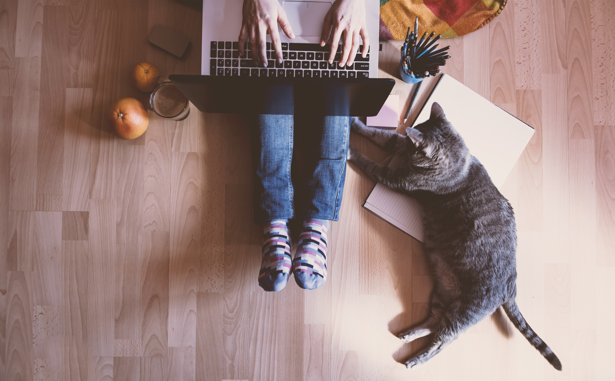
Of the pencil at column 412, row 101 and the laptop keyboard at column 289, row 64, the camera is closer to the laptop keyboard.
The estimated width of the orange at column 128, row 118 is 8 cm.
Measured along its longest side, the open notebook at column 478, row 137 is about 33 cm.
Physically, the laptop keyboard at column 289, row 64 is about 26 cm in length.
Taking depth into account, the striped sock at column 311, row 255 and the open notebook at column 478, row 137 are 42 cm apart.
